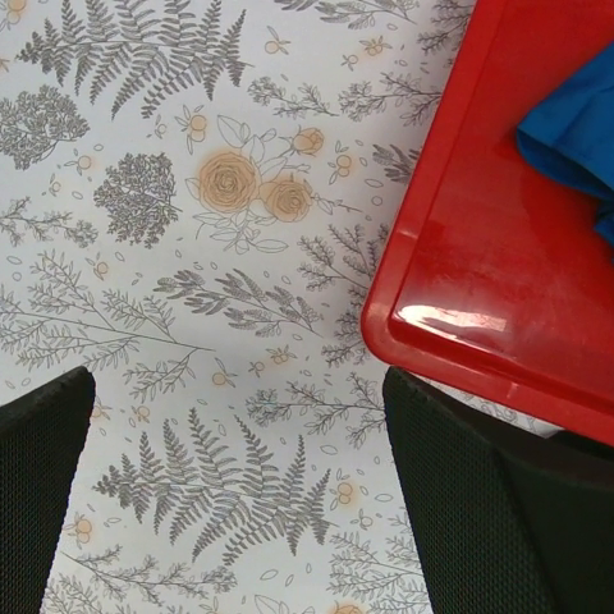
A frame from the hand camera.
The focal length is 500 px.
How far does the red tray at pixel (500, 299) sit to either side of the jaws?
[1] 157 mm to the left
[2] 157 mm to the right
[2]
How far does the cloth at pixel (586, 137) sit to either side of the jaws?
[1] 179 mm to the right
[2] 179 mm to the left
[1]
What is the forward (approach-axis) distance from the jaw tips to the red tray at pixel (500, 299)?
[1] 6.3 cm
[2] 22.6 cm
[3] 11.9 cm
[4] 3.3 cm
[3]
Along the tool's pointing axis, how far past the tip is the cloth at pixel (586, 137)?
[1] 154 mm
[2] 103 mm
[1]
